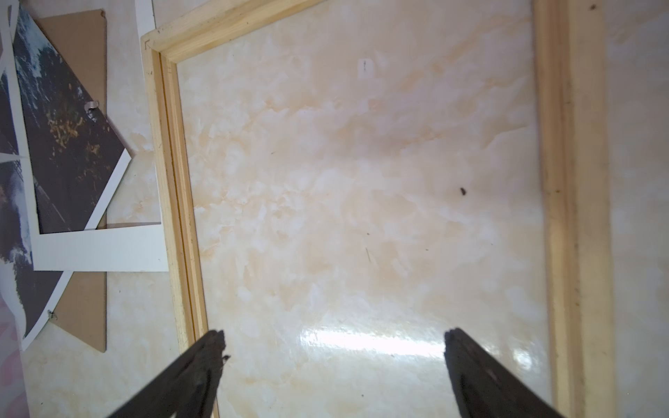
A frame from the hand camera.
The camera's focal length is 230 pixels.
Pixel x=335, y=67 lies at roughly 7.2 inches from the camera.
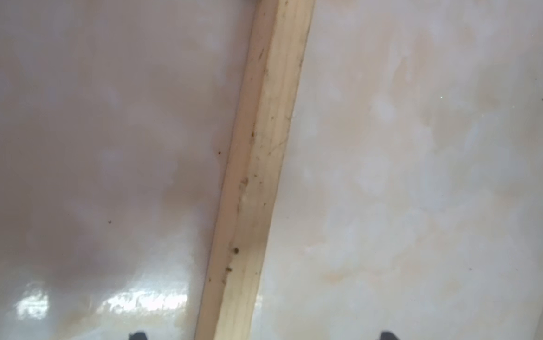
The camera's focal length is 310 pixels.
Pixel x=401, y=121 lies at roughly 6.7 inches from the camera.
